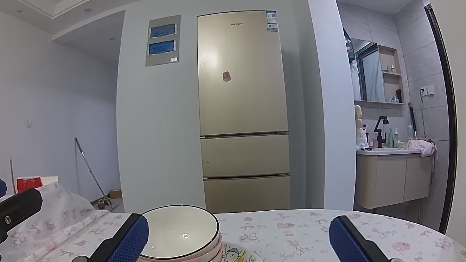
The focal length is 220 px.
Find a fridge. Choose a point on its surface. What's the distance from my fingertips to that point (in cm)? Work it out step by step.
Where the fingertips would meet: at (238, 213), depth: about 12.9 cm
Fridge: at (242, 109), depth: about 125.1 cm
Forward = object depth - fingertip depth = 125.1 - 12.9 = 112.2 cm
Right of the fingertips: about 3.4 cm
Down from the fingertips: about -29.6 cm
Total distance = sqrt(forward^2 + right^2 + down^2) = sqrt(112.2^2 + 3.4^2 + (-29.6)^2) = 116.1 cm
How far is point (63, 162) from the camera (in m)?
2.239
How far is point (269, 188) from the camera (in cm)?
127.7
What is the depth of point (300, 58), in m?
1.681
